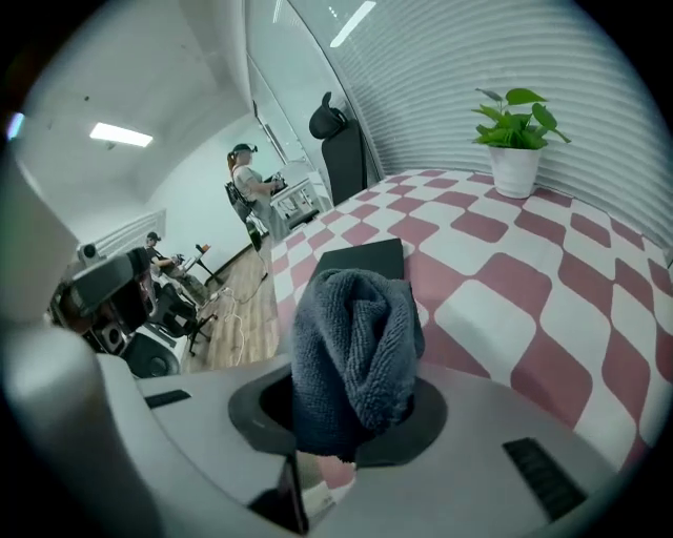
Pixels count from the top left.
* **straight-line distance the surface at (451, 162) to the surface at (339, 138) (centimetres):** 53.7
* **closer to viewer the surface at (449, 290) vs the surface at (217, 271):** surface at (449, 290)
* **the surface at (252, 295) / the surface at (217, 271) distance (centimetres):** 226.8
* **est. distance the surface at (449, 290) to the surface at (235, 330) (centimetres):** 208.4
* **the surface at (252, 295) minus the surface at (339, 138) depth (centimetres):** 130.6
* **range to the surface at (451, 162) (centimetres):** 39.2
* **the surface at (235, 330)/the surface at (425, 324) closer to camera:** surface at (425, 324)
